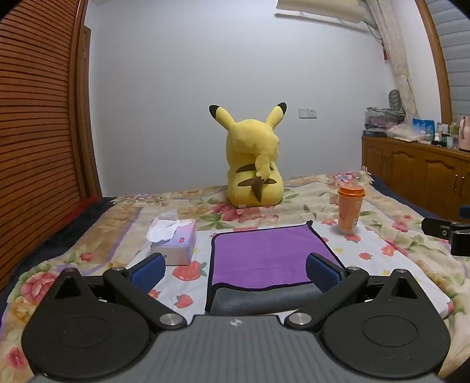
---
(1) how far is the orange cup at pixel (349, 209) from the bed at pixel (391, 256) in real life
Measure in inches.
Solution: Around 7.1 inches.
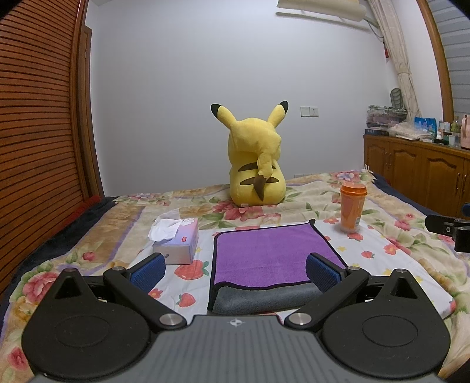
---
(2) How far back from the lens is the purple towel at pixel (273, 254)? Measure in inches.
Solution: It's 20.2 inches away.
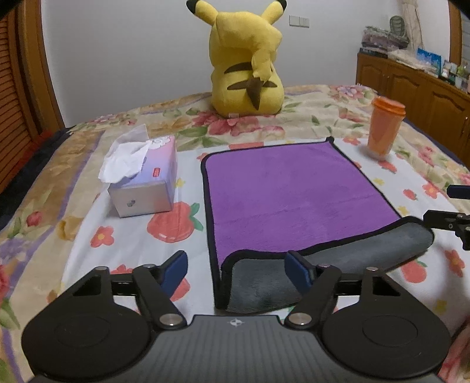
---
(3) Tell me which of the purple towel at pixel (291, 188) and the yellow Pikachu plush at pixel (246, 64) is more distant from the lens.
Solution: The yellow Pikachu plush is more distant.
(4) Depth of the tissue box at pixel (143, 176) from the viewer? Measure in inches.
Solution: About 11.3 inches.
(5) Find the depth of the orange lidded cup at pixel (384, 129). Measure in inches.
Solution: About 14.6 inches.
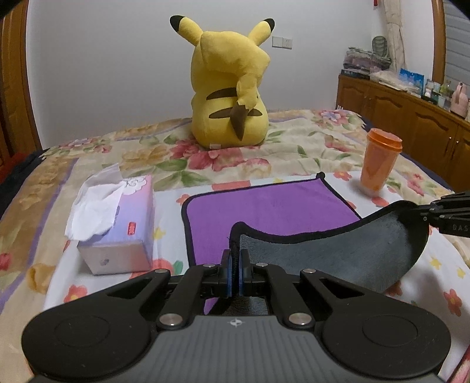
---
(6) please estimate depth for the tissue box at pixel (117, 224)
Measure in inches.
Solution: That's 9.4 inches.
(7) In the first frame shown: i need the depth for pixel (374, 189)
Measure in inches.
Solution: Around 39.2 inches.
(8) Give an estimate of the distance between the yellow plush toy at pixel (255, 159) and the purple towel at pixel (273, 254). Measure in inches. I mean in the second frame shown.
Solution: Roughly 18.0 inches.
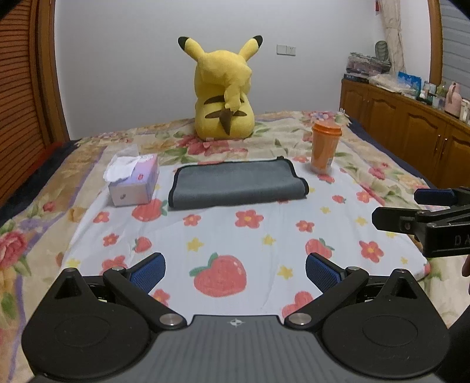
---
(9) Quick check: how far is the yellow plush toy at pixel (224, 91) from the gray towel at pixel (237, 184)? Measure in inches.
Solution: Looks like 16.2 inches.
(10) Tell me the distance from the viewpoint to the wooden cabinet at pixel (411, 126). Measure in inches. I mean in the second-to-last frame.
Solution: Approximately 41.1 inches.
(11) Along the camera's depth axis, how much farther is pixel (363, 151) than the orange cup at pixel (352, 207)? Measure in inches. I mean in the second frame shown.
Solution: Roughly 52.9 inches farther from the camera.
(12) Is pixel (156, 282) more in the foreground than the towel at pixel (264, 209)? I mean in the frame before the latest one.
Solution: Yes
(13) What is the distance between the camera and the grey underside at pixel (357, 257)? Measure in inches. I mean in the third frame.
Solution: 8.7 inches from the camera.
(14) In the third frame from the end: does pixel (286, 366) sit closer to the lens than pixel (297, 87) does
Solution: Yes
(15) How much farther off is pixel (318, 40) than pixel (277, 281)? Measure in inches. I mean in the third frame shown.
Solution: The gap is 43.6 inches.
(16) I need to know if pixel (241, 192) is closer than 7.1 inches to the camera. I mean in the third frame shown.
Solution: No
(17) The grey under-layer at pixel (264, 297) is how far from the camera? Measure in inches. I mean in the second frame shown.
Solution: Its depth is about 14.0 inches.
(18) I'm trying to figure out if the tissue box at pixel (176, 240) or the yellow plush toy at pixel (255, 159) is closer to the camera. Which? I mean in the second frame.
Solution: The tissue box is the nearer one.
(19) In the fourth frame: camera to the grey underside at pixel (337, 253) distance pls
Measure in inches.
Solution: Estimated at 8.3 inches.
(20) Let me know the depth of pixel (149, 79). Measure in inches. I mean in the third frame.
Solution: That's 52.5 inches.
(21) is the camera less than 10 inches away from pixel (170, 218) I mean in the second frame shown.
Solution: No
